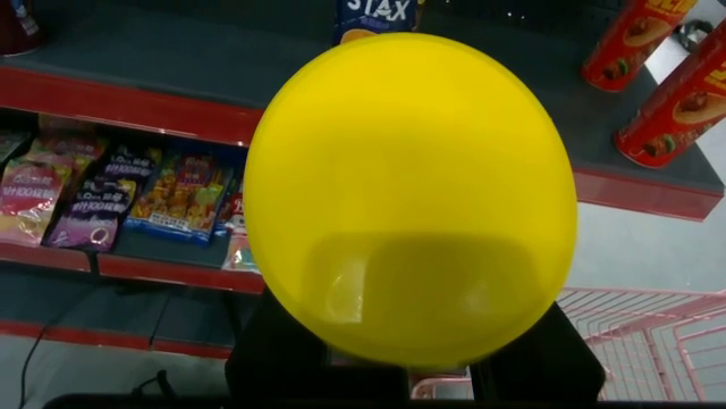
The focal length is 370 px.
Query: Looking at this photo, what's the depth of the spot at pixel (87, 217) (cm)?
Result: 69.6
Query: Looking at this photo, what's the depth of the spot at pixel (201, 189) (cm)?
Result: 75.3
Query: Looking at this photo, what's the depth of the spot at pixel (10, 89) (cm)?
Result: 35.8
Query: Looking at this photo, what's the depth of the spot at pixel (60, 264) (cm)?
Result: 69.2
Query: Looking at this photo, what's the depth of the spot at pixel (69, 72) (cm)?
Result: 35.7
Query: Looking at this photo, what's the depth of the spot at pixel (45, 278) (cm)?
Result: 103.4
